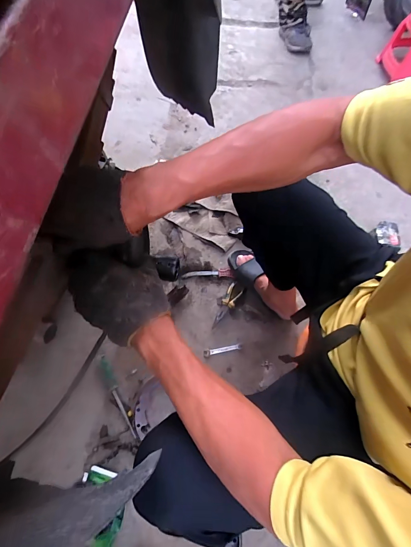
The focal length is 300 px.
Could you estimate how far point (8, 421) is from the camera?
714mm

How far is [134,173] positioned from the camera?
348 millimetres

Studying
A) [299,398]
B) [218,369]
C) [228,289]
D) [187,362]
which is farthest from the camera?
[228,289]

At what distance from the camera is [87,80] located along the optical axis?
0.150 metres

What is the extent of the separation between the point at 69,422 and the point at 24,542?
0.704m

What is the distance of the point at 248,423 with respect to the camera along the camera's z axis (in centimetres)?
34.7

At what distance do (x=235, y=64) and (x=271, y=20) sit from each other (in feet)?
1.696

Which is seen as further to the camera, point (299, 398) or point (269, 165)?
point (299, 398)

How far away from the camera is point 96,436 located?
0.786m

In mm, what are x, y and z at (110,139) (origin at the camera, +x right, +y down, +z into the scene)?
(-369, -522, 1163)

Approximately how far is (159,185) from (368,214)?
3.441ft

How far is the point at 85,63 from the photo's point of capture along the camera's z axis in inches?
5.74

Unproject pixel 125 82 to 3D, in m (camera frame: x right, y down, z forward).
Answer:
(-0.345, -0.829, 1.297)

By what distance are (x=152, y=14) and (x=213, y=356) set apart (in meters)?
0.805

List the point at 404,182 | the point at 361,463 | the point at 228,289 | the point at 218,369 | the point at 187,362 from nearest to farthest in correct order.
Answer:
the point at 361,463, the point at 404,182, the point at 187,362, the point at 218,369, the point at 228,289

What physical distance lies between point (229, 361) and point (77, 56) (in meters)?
0.830

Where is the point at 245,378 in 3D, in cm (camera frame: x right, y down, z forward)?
(11.5, 30.3, 85.7)

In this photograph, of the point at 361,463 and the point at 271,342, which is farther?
the point at 271,342

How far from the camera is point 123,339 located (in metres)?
0.408

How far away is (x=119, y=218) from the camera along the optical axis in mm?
336

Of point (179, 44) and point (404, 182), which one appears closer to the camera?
point (404, 182)

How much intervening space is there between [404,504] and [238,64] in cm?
173.1

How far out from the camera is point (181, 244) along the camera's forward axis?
1032mm
